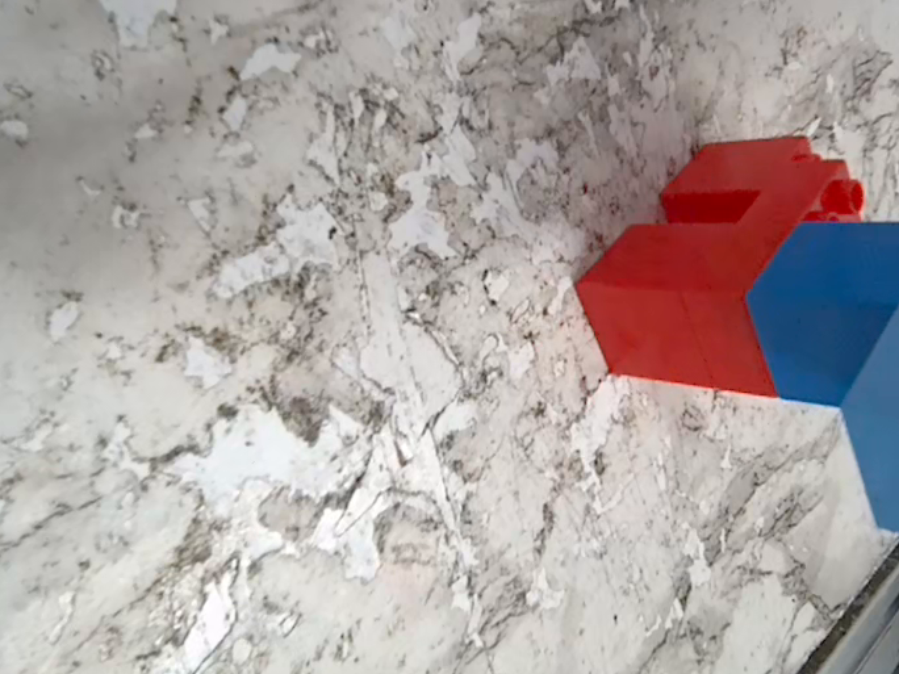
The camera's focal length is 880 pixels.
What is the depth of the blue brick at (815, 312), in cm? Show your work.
True size ≈ 4.3 cm
Edges: (774, 383), (869, 224)
Size in pixels = sqrt((869 - 774)^2 + (383 - 224)^2) = 185 px
Depth = focal length * true size / size in pixels = 880 * 4.3 / 185 = 20.5 cm
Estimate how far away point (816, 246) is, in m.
0.221
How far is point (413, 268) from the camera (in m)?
0.217
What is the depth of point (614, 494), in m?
0.273
